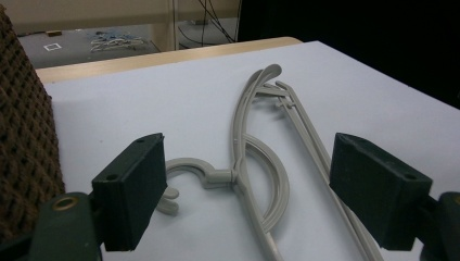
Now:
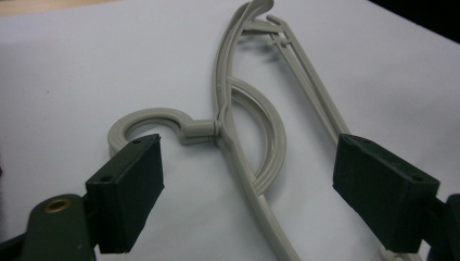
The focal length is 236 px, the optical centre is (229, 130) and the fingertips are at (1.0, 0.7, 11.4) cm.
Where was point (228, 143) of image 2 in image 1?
[242, 188]
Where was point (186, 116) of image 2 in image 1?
[209, 166]
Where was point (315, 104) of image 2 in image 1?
[313, 157]
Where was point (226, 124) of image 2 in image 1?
[241, 173]
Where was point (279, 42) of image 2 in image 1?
[285, 104]
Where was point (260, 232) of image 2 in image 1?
out of view
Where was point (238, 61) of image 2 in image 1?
[251, 118]
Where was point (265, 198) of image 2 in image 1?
[271, 235]
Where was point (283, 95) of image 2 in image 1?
[288, 148]
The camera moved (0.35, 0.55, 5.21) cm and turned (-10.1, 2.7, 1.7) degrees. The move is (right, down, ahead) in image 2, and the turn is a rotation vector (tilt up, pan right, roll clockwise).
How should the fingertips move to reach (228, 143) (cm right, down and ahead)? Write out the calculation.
Same point in image 1: (242, 188)
Lens distortion: small
Corrected for the turn = (242, 188) rotated by (10.1, -2.7, -1.7) degrees = (232, 145)
Parallax in x = 232 − 228 = 4 px, too small to triangulate
Depth ≈ 19.4 cm
Right of the camera = (x − centre x) × depth ÷ focal length = (228 − 229) × 19.4 ÷ 236 = -0.1 cm
Down from the camera = (y − centre y) × depth ÷ focal length = (143 − 130) × 19.4 ÷ 236 = 1.1 cm
Offset = (right, down, depth) − fingertips = (-0.1, 1.1, 19.4) − (1.0, 0.7, 11.4) = (-1.1, 0.4, 8.0) cm
Would the fingertips close on that exact spot? no
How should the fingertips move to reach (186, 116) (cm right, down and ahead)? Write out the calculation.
Same point in image 1: (209, 166)
Lens distortion: small, but there's too little parallax to triangulate reliably
Depth ≈ 20.4 cm
Right of the camera = (x − centre x) × depth ÷ focal length = (186 − 229) × 20.4 ÷ 236 = -3.7 cm
Down from the camera = (y − centre y) × depth ÷ focal length = (116 − 130) × 20.4 ÷ 236 = -1.2 cm
Offset = (right, down, depth) − fingertips = (-3.7, -1.2, 20.4) − (1.0, 0.7, 11.4) = (-4.7, -1.9, 9.0) cm
Would the fingertips close on that exact spot? no
